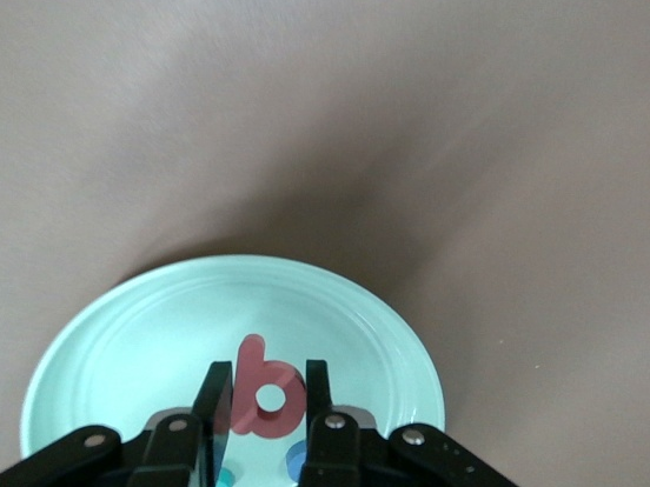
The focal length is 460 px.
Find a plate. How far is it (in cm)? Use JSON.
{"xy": [131, 359], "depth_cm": 21.9}
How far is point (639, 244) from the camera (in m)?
0.23
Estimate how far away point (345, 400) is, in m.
0.24
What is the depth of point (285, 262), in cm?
18.9
